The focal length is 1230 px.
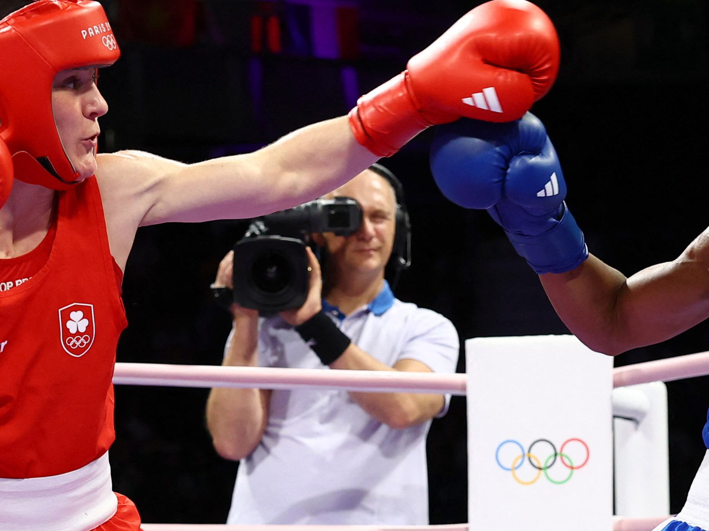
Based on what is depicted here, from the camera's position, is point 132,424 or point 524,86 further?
point 132,424

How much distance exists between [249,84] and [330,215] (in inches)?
255

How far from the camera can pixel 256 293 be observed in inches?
95.0

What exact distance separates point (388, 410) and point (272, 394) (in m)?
0.25

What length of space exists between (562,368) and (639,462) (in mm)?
317

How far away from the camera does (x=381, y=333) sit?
2617mm

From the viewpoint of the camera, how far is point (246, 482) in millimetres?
2497

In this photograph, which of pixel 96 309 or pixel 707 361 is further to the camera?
pixel 707 361

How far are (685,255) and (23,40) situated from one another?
39.4 inches

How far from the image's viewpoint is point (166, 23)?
8.54 metres

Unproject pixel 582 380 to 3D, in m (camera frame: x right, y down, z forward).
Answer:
(0.40, 0.20, 2.17)

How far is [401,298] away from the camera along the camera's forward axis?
928 centimetres

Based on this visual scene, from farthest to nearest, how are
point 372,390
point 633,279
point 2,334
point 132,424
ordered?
point 132,424 → point 372,390 → point 633,279 → point 2,334

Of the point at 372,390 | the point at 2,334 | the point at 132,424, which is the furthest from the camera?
the point at 132,424

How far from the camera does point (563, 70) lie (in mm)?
9636

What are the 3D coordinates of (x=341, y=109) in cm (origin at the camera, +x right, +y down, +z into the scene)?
(-9, -113, 885)

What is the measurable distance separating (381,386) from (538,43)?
73 centimetres

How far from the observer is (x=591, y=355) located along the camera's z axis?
2.16 m

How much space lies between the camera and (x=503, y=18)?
1.74 metres

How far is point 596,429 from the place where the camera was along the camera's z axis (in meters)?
2.17

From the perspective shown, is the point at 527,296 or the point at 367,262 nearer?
the point at 367,262

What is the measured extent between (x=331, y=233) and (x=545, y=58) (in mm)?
846

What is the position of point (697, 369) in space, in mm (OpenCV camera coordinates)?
(578, 176, 2068)
